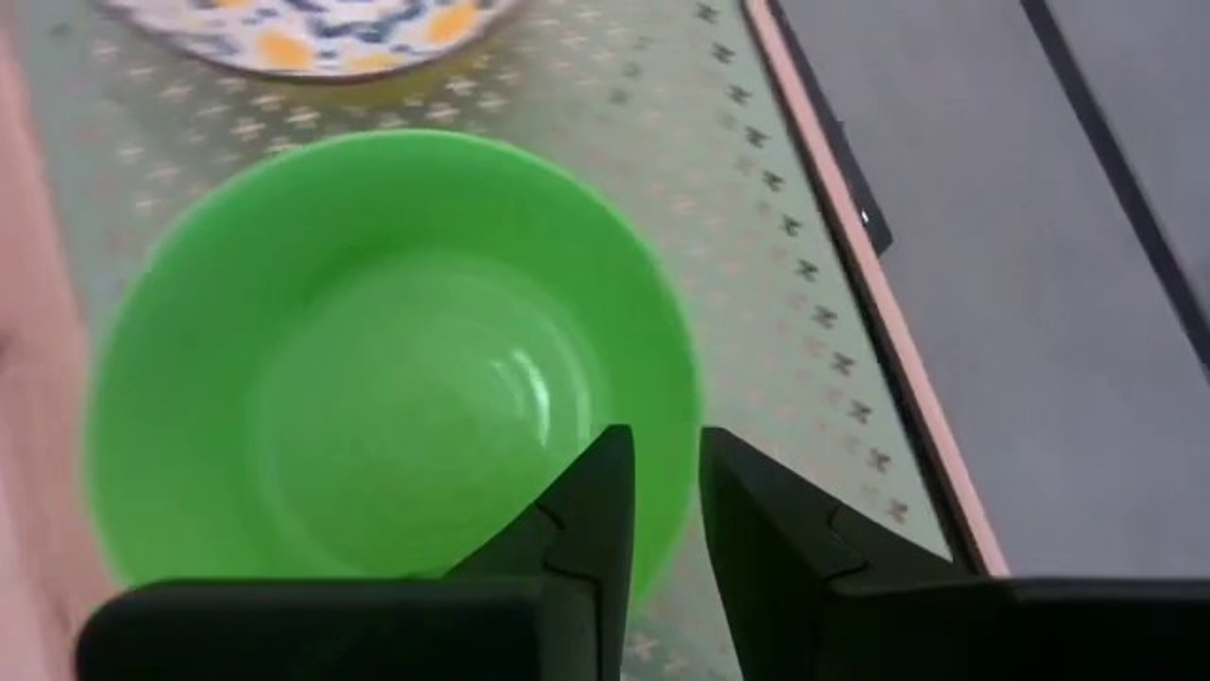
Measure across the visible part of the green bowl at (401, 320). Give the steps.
Actual span ≈ 11.4 cm
Opposite edges: (105, 352), (694, 368)
Span in the image = √((694 − 105)² + (368 − 352)²) = 589 px
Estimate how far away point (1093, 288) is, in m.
1.171
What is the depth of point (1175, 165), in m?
1.259
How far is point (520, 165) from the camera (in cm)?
13.3
